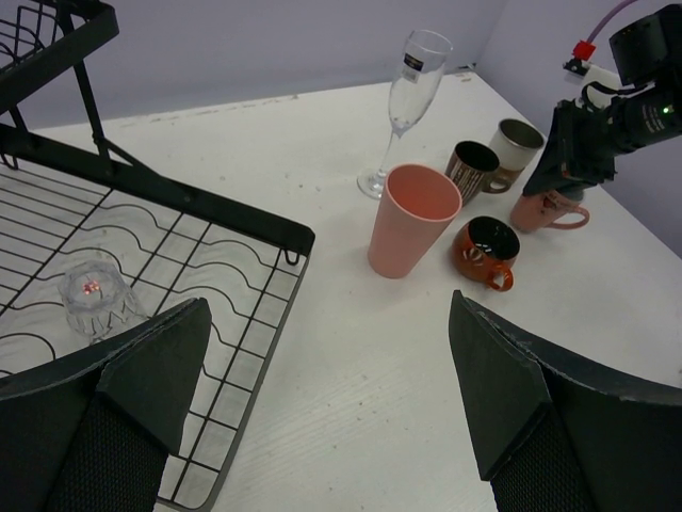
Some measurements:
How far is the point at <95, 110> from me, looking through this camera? 41 cm
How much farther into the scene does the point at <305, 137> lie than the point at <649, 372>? 13 cm
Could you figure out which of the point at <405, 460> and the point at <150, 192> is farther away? The point at <150, 192>
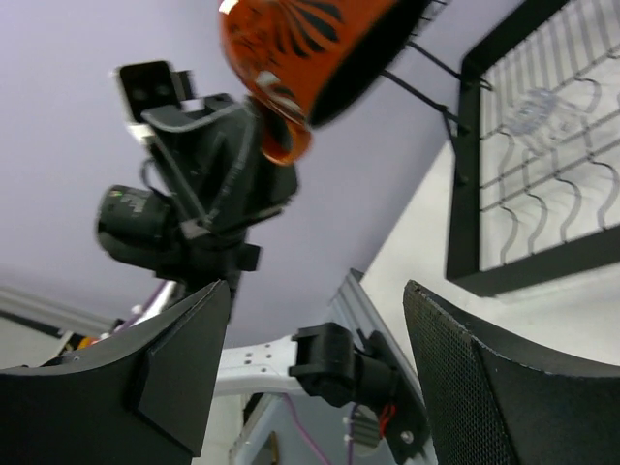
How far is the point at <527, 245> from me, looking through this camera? 42 cm
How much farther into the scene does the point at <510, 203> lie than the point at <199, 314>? 35 cm
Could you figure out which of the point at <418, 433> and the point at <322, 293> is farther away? The point at <322, 293>
